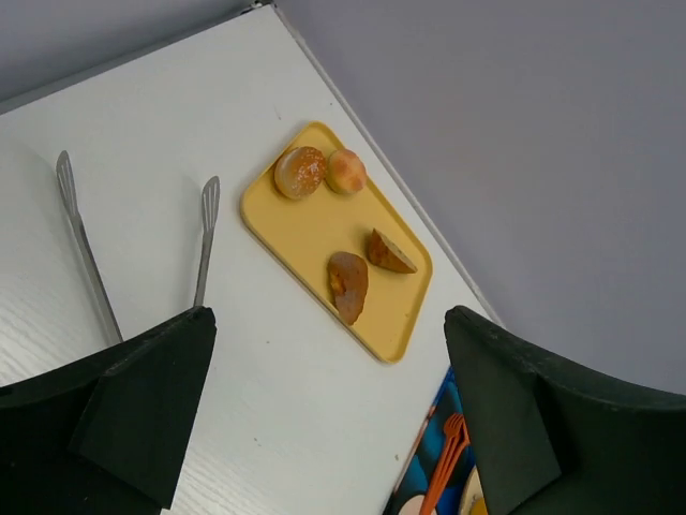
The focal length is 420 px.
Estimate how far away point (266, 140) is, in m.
0.52
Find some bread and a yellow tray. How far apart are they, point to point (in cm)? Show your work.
Bread: pixel (301, 166), depth ~ 49.2 cm
Yellow tray: pixel (301, 231), depth ~ 52.0 cm
Difference in the image plane ~ 7.3 cm
Depth difference = 52.0 - 49.2 = 2.8 cm
Total distance = sqrt(difference in the image plane**2 + depth difference**2) = sqrt(7.3**2 + 2.8**2) = 7.8 cm
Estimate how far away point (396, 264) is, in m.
0.59
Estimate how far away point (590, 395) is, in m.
0.07
